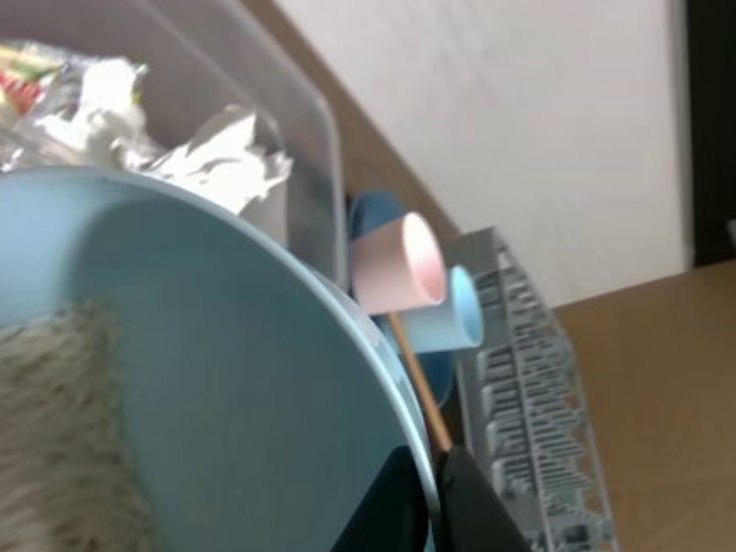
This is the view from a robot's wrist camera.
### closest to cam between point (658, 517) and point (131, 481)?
Point (131, 481)

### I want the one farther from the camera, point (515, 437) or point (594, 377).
Point (594, 377)

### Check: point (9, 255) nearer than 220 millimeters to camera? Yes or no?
Yes

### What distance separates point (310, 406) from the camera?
~128 millimeters

